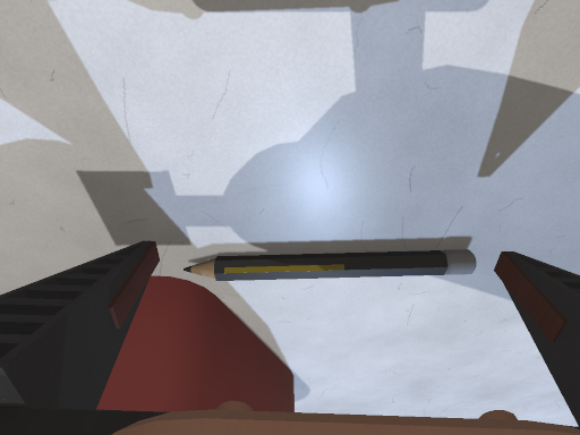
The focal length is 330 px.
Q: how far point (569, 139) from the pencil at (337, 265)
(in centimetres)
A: About 7.9 cm.
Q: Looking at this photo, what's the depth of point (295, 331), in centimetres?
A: About 17.0 cm.
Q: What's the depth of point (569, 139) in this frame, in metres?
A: About 0.096 m.
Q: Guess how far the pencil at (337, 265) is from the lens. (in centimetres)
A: About 12.2 cm.
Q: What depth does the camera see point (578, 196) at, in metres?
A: About 0.111 m.
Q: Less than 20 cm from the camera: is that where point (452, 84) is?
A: Yep.
